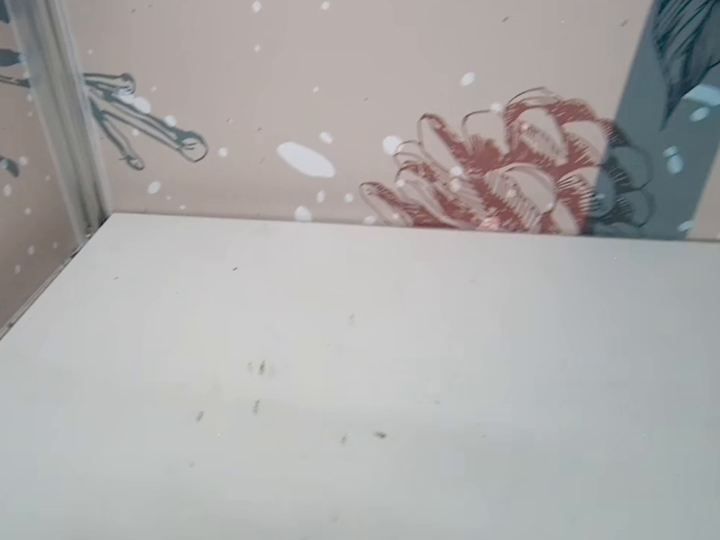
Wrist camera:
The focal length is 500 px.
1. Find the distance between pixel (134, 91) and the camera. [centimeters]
roughly 52.5 cm
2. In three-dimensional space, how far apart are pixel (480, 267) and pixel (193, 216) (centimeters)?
roughly 30.0 cm
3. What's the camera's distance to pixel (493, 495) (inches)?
roughly 12.0 in
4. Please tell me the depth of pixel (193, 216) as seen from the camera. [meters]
roughly 0.547 m
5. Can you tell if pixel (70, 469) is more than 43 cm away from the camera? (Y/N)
N
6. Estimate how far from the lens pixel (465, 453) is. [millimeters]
roughly 326 mm
